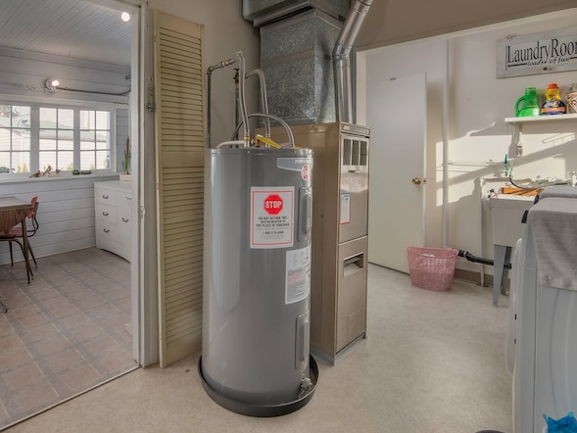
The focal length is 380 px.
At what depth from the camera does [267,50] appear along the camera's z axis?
2.57m

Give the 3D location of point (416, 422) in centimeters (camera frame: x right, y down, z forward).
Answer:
(61, 98, 178)

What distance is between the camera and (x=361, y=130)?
2.34 metres

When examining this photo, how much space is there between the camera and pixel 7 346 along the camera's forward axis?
249 centimetres

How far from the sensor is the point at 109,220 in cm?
483

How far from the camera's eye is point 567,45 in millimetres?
3188

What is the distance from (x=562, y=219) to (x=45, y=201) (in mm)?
5275

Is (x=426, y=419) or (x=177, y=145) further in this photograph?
(x=177, y=145)

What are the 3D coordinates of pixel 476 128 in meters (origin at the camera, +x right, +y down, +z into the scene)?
(1.87, -0.87, 3.74)

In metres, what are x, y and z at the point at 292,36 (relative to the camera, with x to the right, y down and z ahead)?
(0.02, -1.15, 2.42)

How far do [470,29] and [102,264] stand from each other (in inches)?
168

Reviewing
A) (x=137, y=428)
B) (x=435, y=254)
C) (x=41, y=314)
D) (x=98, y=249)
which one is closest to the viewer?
(x=137, y=428)

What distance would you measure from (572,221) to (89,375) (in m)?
2.41

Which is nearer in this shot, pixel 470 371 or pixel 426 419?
pixel 426 419

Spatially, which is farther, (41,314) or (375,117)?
(375,117)

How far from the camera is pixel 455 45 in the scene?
149 inches

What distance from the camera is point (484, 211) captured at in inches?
147

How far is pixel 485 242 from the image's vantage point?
3767 millimetres

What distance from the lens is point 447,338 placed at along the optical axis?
8.68ft

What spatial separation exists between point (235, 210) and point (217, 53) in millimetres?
1218

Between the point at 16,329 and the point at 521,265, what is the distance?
126 inches

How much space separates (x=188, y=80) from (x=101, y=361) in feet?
5.85

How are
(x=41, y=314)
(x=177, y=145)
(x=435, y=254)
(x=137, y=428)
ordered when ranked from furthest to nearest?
(x=435, y=254) > (x=41, y=314) > (x=177, y=145) > (x=137, y=428)
